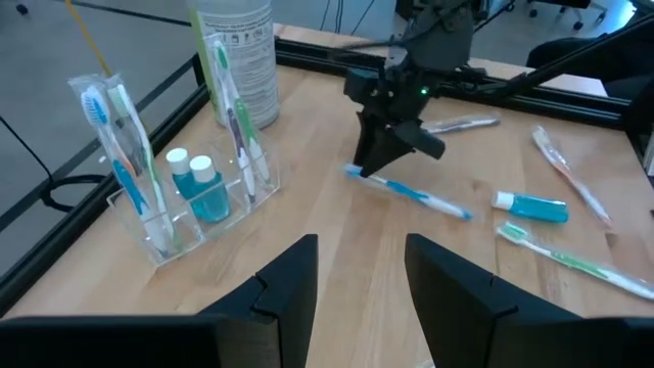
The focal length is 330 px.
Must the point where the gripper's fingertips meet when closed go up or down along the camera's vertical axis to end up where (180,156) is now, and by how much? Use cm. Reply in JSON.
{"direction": "up", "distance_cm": 5.2}

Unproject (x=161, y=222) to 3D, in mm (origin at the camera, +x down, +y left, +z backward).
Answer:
(35, 168, -330)

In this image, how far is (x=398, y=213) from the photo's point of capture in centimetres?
43.4

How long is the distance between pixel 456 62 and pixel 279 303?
334 mm

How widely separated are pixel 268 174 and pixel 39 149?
6.081ft

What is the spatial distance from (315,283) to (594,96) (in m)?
0.728

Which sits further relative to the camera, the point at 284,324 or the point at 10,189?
the point at 10,189

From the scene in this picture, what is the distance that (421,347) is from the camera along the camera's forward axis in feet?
1.066

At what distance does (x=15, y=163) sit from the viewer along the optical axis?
1583mm

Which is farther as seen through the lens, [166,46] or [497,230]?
[166,46]

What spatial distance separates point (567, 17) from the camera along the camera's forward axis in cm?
287.6

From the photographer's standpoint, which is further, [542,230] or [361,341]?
[542,230]

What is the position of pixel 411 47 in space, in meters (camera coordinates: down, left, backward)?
(-0.141, -0.082, -0.332)

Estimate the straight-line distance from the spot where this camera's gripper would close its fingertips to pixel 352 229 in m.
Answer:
0.307

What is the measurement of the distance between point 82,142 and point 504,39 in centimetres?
293.7

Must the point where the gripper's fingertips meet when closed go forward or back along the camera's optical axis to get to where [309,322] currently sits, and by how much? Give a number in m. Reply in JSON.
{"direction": "back", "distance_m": 0.022}

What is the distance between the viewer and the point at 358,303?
352 millimetres

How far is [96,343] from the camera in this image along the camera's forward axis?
0.036 meters

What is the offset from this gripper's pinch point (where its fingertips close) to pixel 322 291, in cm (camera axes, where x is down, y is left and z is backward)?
(9.4, 1.8, -25.0)

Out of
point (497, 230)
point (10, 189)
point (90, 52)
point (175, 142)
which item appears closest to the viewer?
point (497, 230)

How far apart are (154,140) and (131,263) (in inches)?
7.58

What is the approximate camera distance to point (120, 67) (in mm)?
2238

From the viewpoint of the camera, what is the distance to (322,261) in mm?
384

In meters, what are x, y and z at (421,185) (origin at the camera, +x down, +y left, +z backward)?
(-0.003, -0.130, -0.468)

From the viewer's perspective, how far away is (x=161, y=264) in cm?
37.3

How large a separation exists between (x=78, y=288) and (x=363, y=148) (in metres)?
0.370

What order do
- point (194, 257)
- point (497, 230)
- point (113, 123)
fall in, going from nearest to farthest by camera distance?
point (113, 123) → point (194, 257) → point (497, 230)
